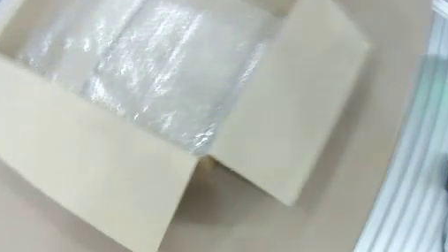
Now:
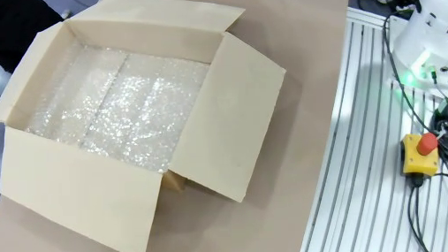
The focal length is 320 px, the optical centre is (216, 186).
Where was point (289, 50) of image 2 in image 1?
[367, 19]
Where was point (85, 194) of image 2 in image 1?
[84, 162]
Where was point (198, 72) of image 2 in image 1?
[255, 18]
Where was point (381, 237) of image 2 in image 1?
out of view
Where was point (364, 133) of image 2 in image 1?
[418, 132]
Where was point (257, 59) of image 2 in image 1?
[340, 23]
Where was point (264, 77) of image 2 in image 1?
[345, 48]
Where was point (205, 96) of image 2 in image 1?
[274, 58]
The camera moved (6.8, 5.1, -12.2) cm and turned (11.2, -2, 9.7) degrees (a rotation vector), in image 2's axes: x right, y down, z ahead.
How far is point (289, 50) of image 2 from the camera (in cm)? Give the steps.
In image 1: (367, 19)
Lens distortion: too large to triangulate
Depth by eye ≈ 56.9 cm
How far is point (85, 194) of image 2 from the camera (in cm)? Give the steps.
In image 1: (84, 162)
Lens distortion: too large to triangulate
Depth by eye ≈ 45.9 cm
